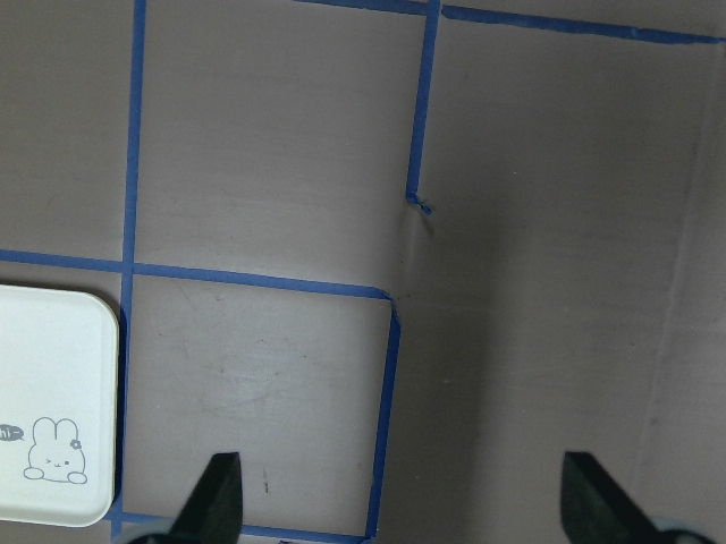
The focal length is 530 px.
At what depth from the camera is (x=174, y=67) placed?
0.439 m

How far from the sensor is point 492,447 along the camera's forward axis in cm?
48.5

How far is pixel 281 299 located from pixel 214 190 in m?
0.110

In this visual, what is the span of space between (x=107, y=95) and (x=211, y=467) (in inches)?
16.06

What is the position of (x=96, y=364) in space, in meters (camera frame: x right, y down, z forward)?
(-0.242, 0.081, 0.473)

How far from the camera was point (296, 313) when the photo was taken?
46.8 cm

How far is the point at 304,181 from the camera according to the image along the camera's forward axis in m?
0.452

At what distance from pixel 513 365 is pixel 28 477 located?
0.461 meters

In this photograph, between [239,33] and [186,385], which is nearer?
[239,33]

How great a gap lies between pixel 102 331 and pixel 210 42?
0.267 metres

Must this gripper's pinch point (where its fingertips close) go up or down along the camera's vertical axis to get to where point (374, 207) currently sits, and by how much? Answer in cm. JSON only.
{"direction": "up", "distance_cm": 11.5}

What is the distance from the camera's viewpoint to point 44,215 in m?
0.457

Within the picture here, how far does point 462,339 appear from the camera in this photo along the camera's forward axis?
0.470 m

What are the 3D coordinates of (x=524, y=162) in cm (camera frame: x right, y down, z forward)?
(13.5, -9.5, 44.8)

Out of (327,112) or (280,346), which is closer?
(327,112)

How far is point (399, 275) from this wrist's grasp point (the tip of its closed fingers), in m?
0.308

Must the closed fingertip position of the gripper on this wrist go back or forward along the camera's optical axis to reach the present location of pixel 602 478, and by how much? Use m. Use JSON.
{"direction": "back", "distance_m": 0.032}

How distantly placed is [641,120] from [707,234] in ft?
0.378

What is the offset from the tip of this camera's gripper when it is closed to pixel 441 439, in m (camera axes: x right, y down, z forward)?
(0.057, 0.094, 0.324)

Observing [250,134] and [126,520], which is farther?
[126,520]

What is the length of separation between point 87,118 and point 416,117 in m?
0.278

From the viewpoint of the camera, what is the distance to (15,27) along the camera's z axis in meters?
0.435

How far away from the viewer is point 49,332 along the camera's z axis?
1.540ft

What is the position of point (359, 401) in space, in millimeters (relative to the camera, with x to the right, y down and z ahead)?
(-6, 116, 479)

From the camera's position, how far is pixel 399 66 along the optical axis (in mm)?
437
